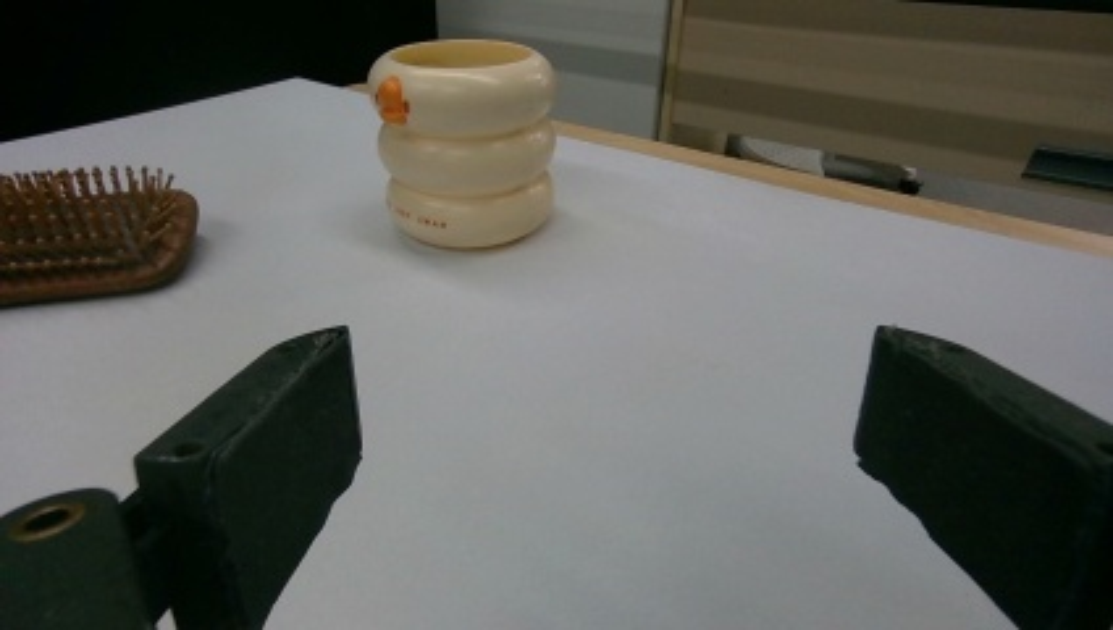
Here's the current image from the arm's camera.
If you scatter-plot the objects' pixel coordinates on matplotlib's default y-up axes without inverting them, which of the hairbrush or the cup is plotted higher? The hairbrush
Counting pixel rows from the top of the image, which of the hairbrush or the cup has the higher row index? The hairbrush
If a cloth is pulled across the picture starting from the right edge, which gets covered first: the cup or the hairbrush? The cup
If the image were rotated a full 360 degrees, which side would the hairbrush be on, left or right? Left
